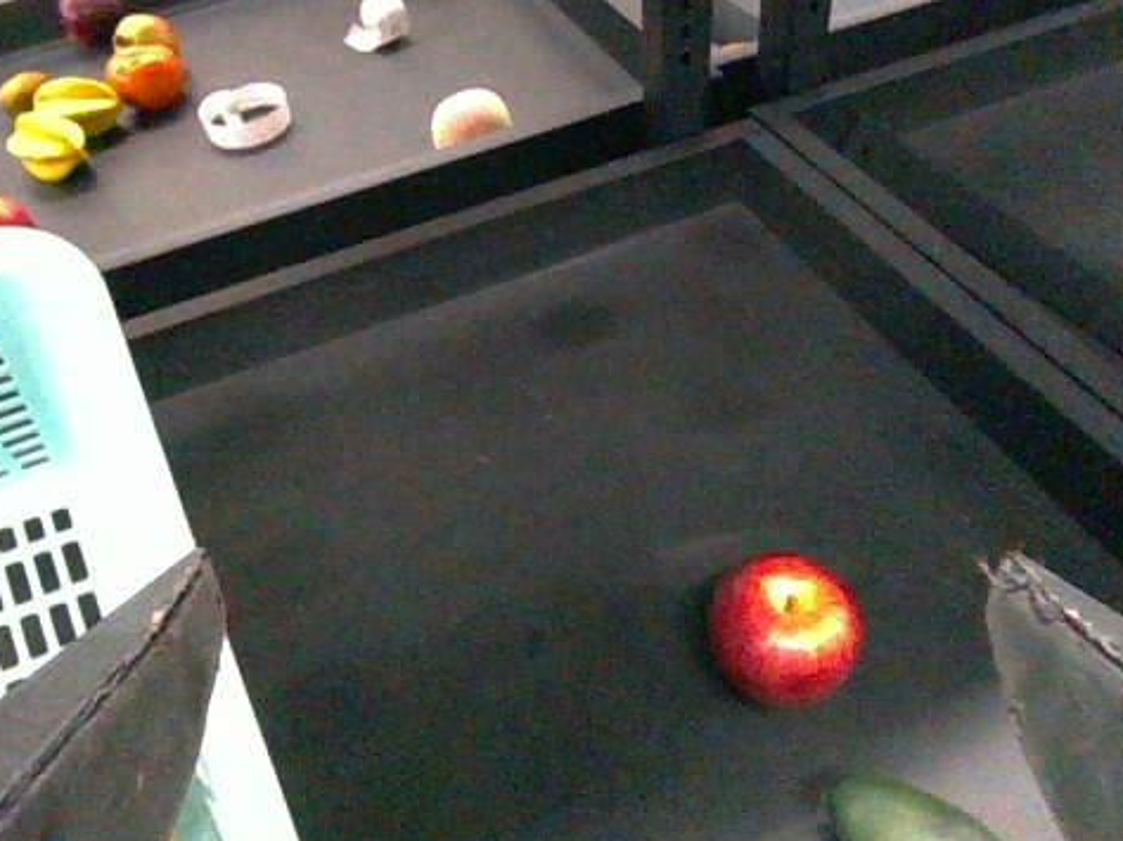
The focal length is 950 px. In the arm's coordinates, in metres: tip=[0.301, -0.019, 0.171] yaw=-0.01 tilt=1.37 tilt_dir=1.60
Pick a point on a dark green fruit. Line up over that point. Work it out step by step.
Dark green fruit: at (925, 839)
Where the gripper would land: below the picture
Offset right in the picture ≈ 0.130 m
Offset up in the picture ≈ 0.113 m
Picture right, in the arm's axes = (cos(yaw), sin(yaw)) = (cos(-0.01), sin(-0.01)) = (1.000, -0.010)
Picture up, in the arm's axes = (-sin(yaw), cos(yaw)) = (0.010, 1.000)
Move = offset right × picture right + offset up × picture up = 0.130 × (1.000, -0.010) + 0.113 × (0.010, 1.000) = (0.131, 0.112) m
New position = tip + move = (0.301, -0.019) + (0.131, 0.112) = (0.432, 0.093) m
Length of the move = √(0.131² + 0.112²) = 0.172 m
Lined up before moving (within 0.02 m)? 0.172 ≥ 0.02, so no
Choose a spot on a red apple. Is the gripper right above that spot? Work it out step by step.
Red apple: at (785, 628)
Where the gripper would land: below the picture
Offset right in the picture ≈ 0.086 m
Offset up in the picture ≈ 0.213 m
Picture right, in the arm's axes = (cos(yaw), sin(yaw)) = (cos(-0.01), sin(-0.01)) = (1.000, -0.010)
Picture up, in the arm's axes = (-sin(yaw), cos(yaw)) = (0.010, 1.000)
Move = offset right × picture right + offset up × picture up = 0.086 × (1.000, -0.010) + 0.213 × (0.010, 1.000) = (0.088, 0.212) m
New position = tip + move = (0.301, -0.019) + (0.088, 0.212) = (0.389, 0.193) m
Length of the move = √(0.088² + 0.212²) = 0.230 m
Lined up (within 0.02 m)? 0.230 ≥ 0.02, so no
